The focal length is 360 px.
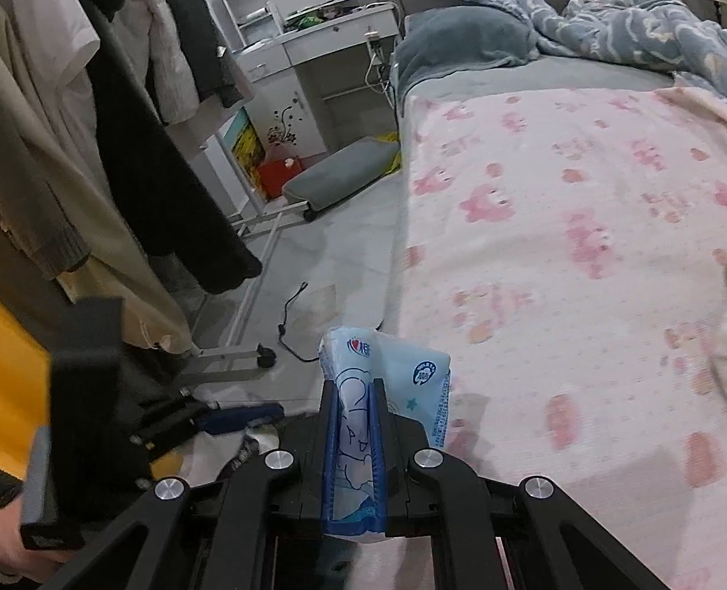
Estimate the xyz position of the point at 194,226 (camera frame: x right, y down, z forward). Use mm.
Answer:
(-286, -117, 558)

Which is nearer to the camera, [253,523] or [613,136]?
[253,523]

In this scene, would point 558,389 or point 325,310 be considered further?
point 325,310

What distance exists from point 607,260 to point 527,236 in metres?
0.07

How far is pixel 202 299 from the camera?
1.04 meters

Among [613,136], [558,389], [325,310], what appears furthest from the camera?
[325,310]

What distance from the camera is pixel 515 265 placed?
0.24 meters

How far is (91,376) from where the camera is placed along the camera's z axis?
0.297 ft

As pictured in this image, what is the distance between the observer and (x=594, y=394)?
0.15 meters

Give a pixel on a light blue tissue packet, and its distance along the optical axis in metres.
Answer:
[384,370], 0.124 metres

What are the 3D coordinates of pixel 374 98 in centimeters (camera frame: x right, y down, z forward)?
(6.1, -97.0, 160.4)

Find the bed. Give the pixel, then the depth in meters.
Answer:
(589,229), 0.241 meters

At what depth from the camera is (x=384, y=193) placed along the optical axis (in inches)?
50.82

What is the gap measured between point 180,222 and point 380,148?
1035 millimetres

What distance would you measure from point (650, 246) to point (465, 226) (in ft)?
0.53

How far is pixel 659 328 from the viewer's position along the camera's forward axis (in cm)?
16.4

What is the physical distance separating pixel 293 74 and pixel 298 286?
3.191 ft

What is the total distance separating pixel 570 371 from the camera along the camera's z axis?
0.559 feet

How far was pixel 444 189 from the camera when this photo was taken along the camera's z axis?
360 millimetres
